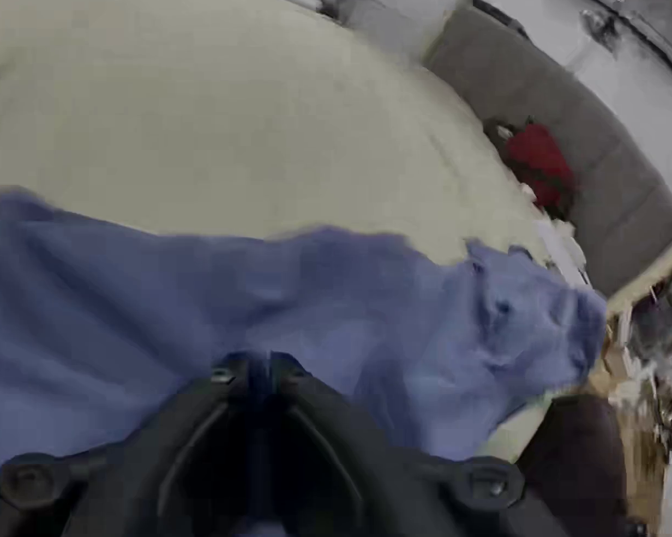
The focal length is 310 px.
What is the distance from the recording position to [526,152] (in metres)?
0.686

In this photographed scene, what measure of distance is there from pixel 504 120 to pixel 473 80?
0.192m

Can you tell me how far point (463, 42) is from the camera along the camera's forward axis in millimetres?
869

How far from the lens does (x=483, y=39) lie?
810 millimetres

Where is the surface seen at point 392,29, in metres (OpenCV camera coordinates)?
(0.644, -2.113, 2.257)

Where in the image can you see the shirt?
[169, 326]

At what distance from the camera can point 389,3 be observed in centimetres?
215.1

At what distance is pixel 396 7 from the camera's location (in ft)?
7.003

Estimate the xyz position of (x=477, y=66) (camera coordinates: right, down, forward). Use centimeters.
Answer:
(52.5, -64.5, 85.1)

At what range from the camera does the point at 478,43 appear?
82.6 centimetres

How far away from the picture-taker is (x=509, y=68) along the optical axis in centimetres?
76.4

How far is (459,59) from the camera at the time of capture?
0.898 m
